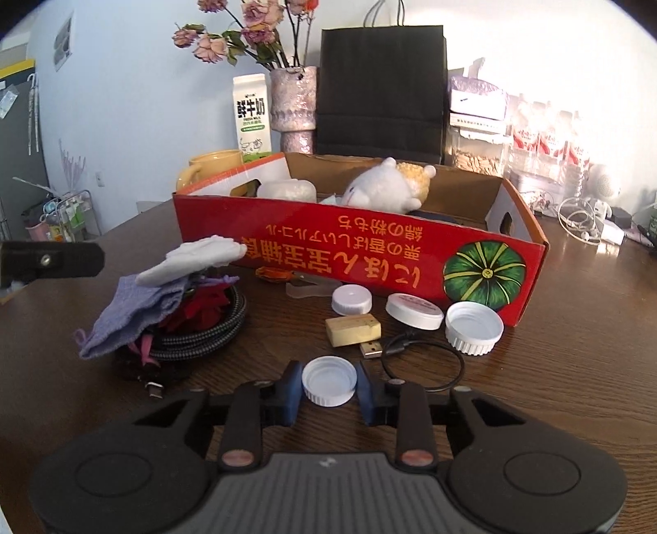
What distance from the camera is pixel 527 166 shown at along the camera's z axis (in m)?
0.475

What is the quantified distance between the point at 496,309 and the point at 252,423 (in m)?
0.194

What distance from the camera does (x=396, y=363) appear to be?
0.598 ft

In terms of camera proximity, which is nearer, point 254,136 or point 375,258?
point 375,258

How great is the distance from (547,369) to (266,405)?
0.614 feet

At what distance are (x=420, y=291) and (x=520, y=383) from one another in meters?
0.098

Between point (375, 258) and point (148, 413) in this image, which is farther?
point (375, 258)

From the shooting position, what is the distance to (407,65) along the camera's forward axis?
424 mm

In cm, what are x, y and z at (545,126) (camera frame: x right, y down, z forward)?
(43.5, -34.4, 42.8)

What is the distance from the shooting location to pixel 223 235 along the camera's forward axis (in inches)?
10.41

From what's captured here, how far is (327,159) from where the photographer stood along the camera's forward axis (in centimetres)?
41.3

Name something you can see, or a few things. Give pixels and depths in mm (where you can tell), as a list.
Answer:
- wooden block (353, 329): 186 mm
- red cardboard box (369, 254): 218 mm
- white bottle cap (329, 385): 125 mm
- black cable (423, 357)
- coiled braided cable (205, 332)
- plush sheep (381, 191): 227 mm

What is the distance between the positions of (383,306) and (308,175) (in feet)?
0.968

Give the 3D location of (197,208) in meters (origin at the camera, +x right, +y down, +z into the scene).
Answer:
(-0.122, -0.082, 0.257)

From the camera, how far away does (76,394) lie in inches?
5.98

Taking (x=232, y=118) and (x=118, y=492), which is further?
(x=232, y=118)

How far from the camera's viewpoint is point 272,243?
247 mm

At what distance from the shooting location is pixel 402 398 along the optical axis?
8.6 cm
